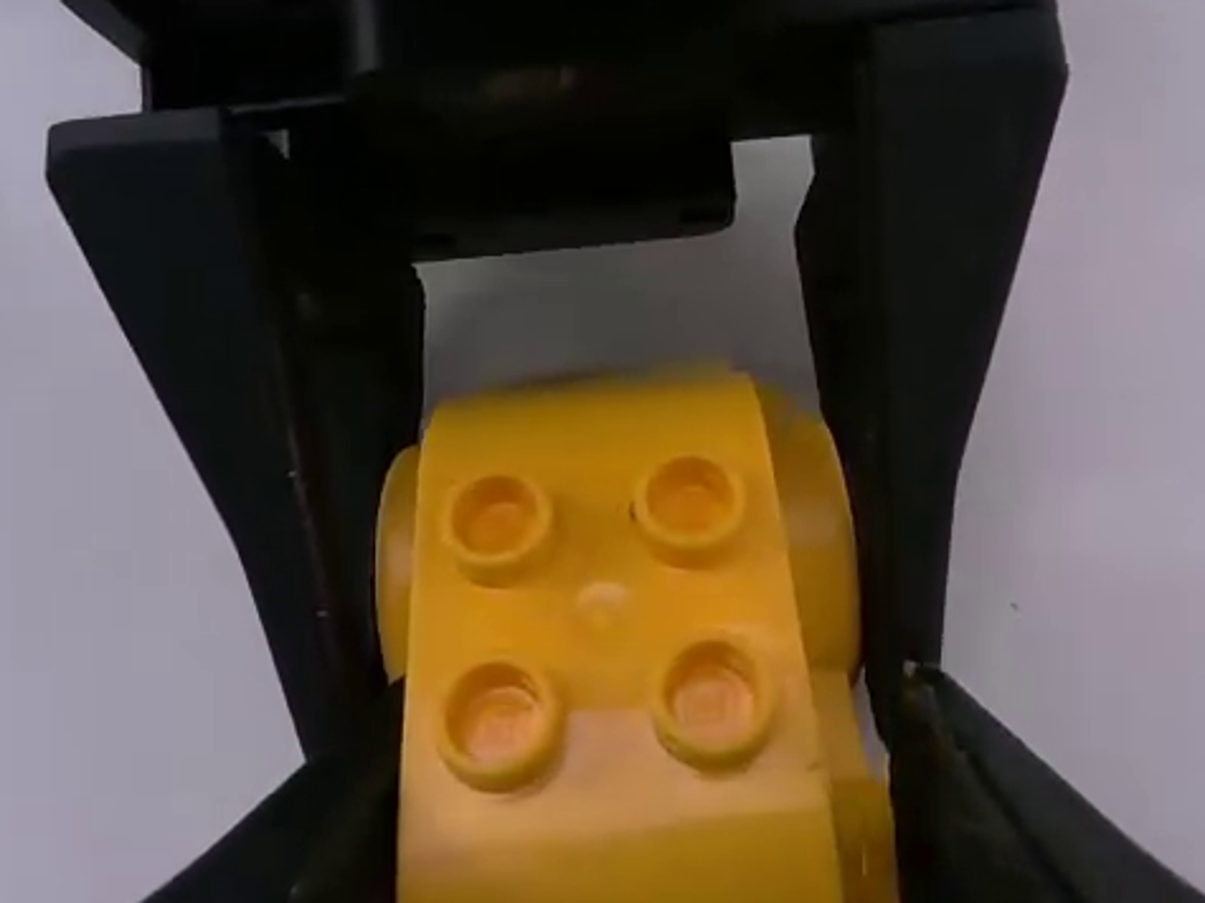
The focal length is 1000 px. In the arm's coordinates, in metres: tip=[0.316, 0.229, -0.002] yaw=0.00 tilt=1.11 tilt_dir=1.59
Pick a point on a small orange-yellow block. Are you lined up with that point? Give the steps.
Small orange-yellow block: pixel (617, 561)
Spot straight below the gripper: (669, 724)
Error right in the picture ≈ -0.004 m
Error up in the picture ≈ 0.008 m
Picture right, in the arm's axes = (cos(yaw), sin(yaw)) = (cos(0.00), sin(0.00)) = (1.000, 0.000)
Picture up, in the arm's axes = (-sin(yaw), cos(yaw)) = (0.000, 1.000)
Move = error right × picture right + error up × picture up = -0.004 × (1.000, 0.000) + 0.008 × (0.000, 1.000) = (-0.004, 0.008) m
Goal = tip + move = (0.316, 0.229) + (-0.004, 0.008) = (0.312, 0.237) m
Length of the move = √((-0.004)² + 0.008²) = 0.009 m
Lined up (within 0.02 m)? 0.009 < 0.02, so yes
